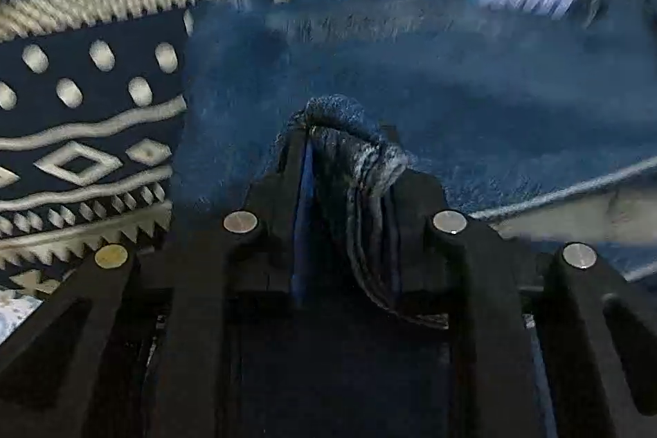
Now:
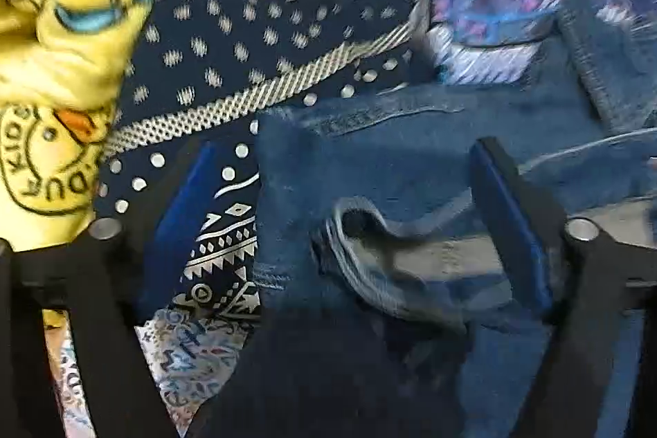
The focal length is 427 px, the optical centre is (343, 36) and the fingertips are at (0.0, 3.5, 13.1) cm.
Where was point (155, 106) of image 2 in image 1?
out of view
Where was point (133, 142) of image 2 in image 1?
[9, 29]
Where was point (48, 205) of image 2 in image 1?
out of view
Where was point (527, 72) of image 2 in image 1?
[582, 4]
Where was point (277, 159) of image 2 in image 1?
[218, 68]
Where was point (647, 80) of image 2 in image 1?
out of view
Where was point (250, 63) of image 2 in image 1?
out of view
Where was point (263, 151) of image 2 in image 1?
[198, 55]
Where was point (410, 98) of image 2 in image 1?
[429, 11]
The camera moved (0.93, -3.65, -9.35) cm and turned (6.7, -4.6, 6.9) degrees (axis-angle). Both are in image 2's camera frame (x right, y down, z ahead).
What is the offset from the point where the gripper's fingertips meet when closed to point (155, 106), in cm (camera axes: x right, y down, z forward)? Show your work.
In image 1: out of view, so can't triangulate
Estimated depth ≈ 24.5 cm
Right of the camera ≈ -11.7 cm
Down from the camera ≈ 4.4 cm
Offset = (right, down, depth) − fingertips = (-11.7, 4.4, 24.5) − (0.0, 3.5, 13.1) = (-11.7, 0.9, 11.4) cm
Between the fingers? no
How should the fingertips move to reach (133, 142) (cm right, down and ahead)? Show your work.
In image 1: (9, 29)
Lens distortion: too large to triangulate
Estimated depth ≈ 22.9 cm
Right of the camera ≈ -12.7 cm
Down from the camera ≈ 6.4 cm
Offset = (right, down, depth) − fingertips = (-12.7, 6.4, 22.9) − (0.0, 3.5, 13.1) = (-12.7, 2.9, 9.8) cm
Between the fingers? no
